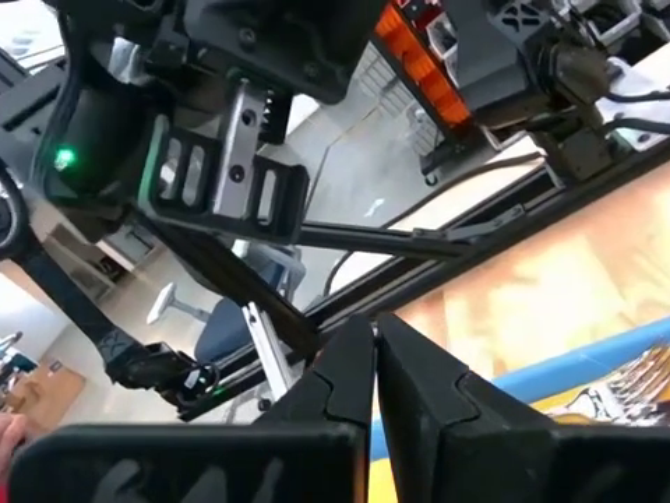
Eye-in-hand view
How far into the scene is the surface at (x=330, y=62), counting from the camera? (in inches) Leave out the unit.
6

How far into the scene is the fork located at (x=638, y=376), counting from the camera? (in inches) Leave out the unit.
10

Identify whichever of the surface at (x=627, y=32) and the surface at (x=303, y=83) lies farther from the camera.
surface at (x=627, y=32)

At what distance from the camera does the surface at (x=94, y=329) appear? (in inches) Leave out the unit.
24

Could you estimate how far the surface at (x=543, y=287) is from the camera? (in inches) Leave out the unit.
15

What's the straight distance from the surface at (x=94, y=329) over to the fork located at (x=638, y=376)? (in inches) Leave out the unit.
25

